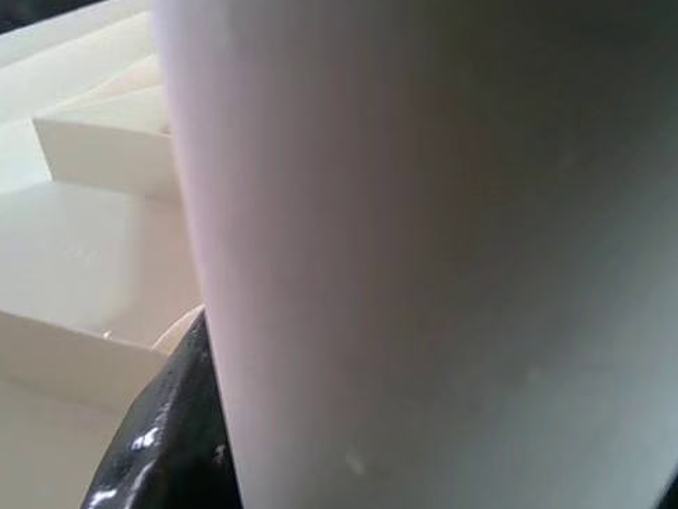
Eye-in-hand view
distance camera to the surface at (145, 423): 6 cm
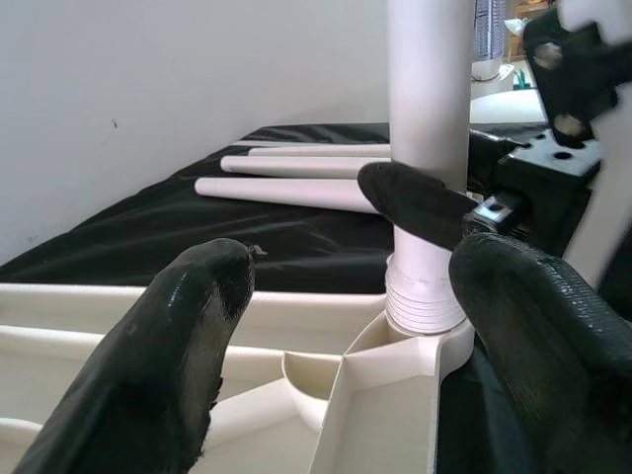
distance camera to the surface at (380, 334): 24 cm
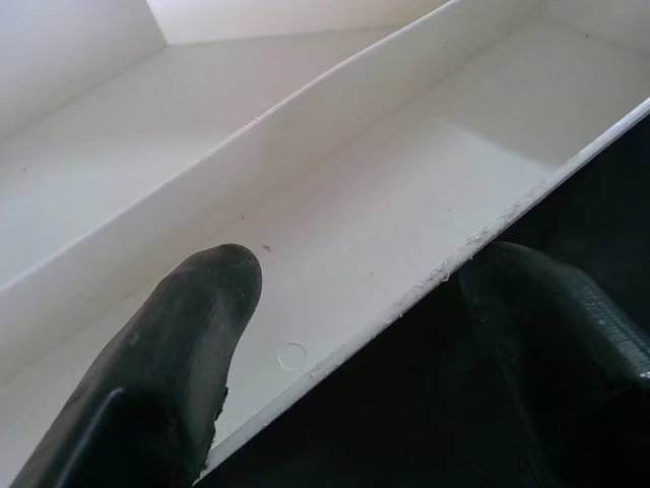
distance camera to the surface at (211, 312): 7 cm
